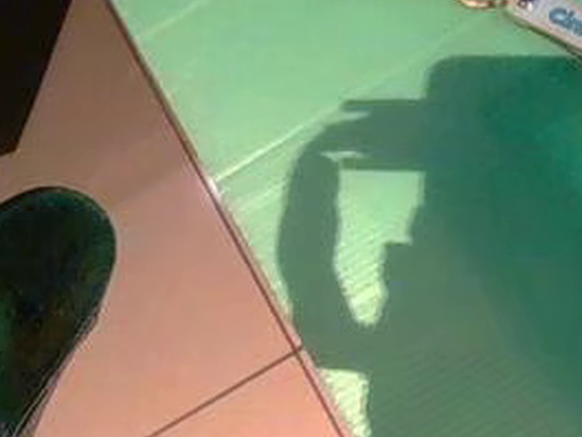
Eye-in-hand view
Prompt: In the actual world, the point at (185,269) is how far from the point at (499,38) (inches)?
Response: about 23.4 inches

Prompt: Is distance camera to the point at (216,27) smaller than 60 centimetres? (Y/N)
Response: Y

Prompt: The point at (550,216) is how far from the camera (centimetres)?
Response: about 26.6 centimetres

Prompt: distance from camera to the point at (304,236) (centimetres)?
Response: about 28.0 centimetres

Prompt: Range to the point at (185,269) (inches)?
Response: about 33.0 inches

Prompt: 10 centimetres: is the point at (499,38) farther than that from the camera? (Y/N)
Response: Y

